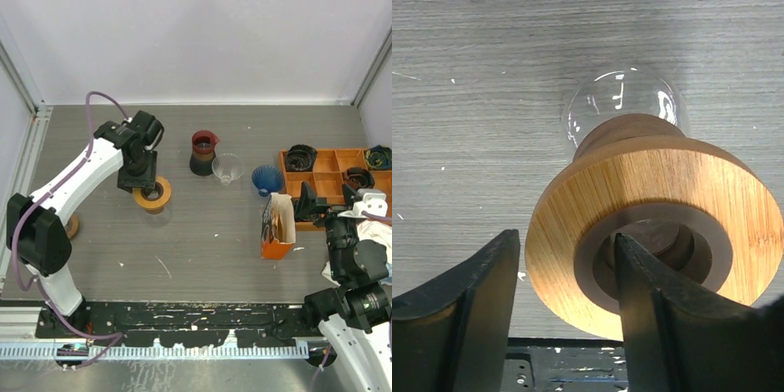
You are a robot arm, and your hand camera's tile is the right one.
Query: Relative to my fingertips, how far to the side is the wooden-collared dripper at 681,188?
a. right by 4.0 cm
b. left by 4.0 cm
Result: a
